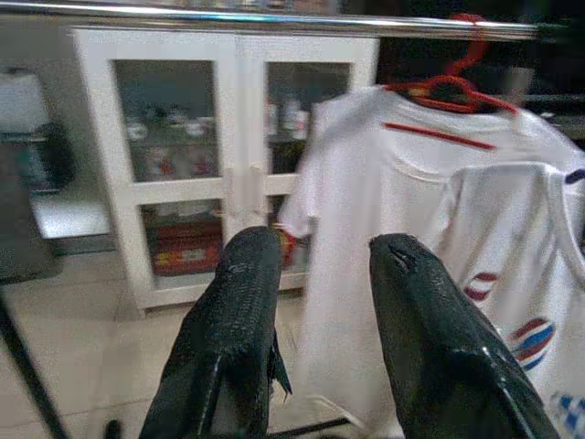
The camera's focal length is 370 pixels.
Prompt: I need to know: is the spot at pixel (534, 226) nearer the camera than the spot at pixel (124, 196) is? (yes/no)
Response: Yes

Prompt: Which object lies further away from the lens, the spot at pixel (238, 70) or the spot at pixel (404, 415)?
Response: The spot at pixel (238, 70)

Prompt: Let me know the depth of the spot at pixel (514, 297).
Response: 507 mm

Prompt: Guess how far the spot at pixel (304, 206) is from the lens.
Response: 632 mm

